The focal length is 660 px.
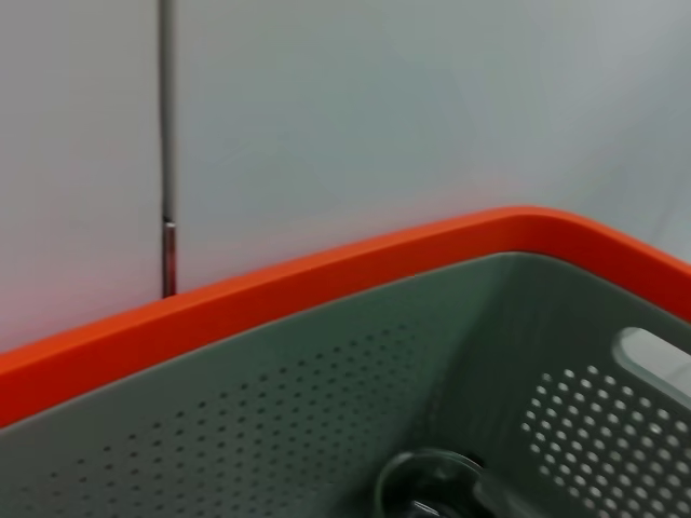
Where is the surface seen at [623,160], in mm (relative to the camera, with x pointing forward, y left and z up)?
(421, -181, 66)

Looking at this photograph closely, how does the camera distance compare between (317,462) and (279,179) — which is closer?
(279,179)

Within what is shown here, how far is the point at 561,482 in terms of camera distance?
0.395 m

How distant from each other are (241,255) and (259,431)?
0.092m

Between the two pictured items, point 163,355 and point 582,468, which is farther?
point 582,468

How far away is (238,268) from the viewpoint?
0.274 m

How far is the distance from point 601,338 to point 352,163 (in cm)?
17.2

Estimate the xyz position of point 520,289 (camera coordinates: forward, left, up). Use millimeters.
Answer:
(365, -101, -15)

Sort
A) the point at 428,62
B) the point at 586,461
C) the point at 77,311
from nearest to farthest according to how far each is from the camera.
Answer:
the point at 77,311 → the point at 428,62 → the point at 586,461

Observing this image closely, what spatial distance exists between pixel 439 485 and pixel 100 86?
0.296 meters

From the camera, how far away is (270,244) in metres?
0.278

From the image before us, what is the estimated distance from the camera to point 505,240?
1.140ft

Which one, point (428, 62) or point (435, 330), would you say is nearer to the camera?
point (428, 62)

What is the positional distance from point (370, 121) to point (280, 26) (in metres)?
0.062

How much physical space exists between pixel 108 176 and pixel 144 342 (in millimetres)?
62

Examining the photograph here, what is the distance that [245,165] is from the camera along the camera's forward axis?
0.821 ft

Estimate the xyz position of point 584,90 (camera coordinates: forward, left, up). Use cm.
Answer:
(35.6, -13.2, 9.3)

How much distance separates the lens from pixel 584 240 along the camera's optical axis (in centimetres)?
34.0

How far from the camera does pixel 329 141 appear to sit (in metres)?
0.269

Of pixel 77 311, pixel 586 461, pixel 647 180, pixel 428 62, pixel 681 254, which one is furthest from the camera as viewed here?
pixel 681 254

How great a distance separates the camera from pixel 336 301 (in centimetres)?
29.7

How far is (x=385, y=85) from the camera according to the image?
0.890ft

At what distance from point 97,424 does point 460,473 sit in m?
0.223
